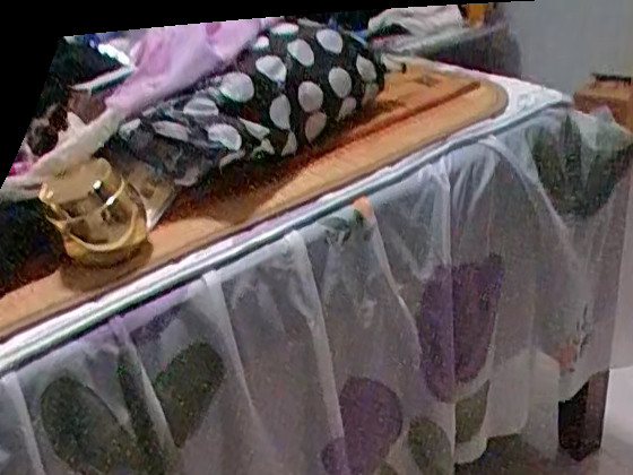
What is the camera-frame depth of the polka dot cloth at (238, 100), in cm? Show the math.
Opposite edges: (159, 170), (360, 38)
Actual size across the view ≈ 22.9 cm
Size in pixels = √((360 - 159)² + (170 - 38)²) = 240 px
Focal length ≈ 640 px
Distance from the camera = focal length × actual size / size in pixels = 640 × 22.9 / 240 = 61.1 cm
